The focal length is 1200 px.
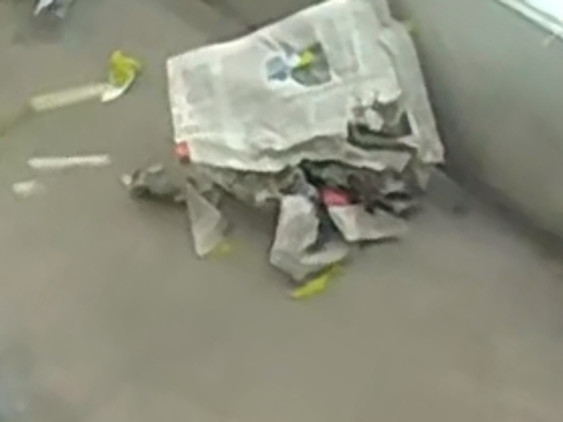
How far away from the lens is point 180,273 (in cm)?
205.9

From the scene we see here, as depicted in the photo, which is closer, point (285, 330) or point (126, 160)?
point (285, 330)

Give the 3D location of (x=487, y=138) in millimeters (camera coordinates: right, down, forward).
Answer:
(318, -112, 1838)

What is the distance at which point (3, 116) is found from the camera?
254.0 centimetres

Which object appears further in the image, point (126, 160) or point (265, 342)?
point (126, 160)

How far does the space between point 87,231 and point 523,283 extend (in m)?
0.802

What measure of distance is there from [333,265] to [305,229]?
79mm

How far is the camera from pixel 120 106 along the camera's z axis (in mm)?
2361

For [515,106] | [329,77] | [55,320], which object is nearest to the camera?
[515,106]

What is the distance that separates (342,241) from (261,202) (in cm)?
14.8

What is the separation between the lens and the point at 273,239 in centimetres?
200.8

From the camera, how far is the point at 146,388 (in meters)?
1.979

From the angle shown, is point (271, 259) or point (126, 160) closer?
point (271, 259)

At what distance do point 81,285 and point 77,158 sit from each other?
30.9 cm

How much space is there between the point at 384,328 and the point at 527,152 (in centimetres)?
41.6

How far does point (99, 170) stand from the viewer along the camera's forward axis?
7.444 ft

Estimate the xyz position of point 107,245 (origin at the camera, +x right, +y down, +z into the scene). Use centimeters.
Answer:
(-30.5, 6.0, 218.7)

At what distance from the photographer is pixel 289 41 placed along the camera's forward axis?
194.9cm

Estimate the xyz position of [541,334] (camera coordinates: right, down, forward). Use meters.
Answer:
(0.421, 0.200, 1.922)

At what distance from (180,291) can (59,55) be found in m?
0.717

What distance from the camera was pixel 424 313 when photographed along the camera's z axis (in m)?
1.979

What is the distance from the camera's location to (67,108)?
2.434 m

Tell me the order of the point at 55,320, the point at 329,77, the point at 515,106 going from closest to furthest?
the point at 515,106 < the point at 329,77 < the point at 55,320
